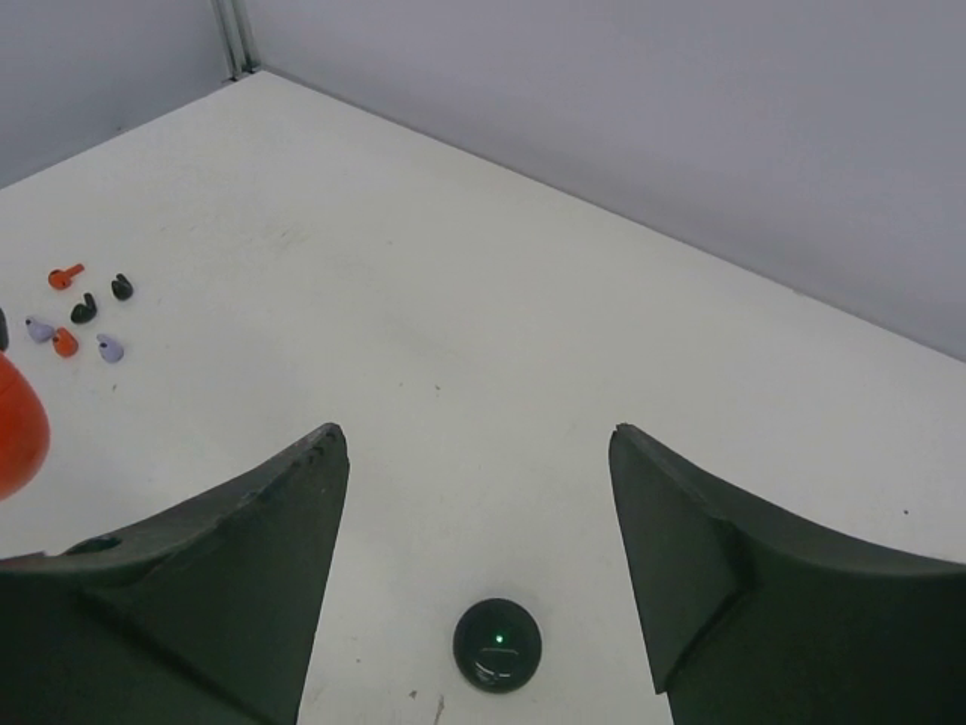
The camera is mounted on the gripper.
Would you say the small orange earbud @ (65, 343) is left or right of the gripper?
Left.
How much reach is still needed along the approach axis to get level with the small orange earbud @ (65, 343) (m)? Roughly is fine.
0.21 m.
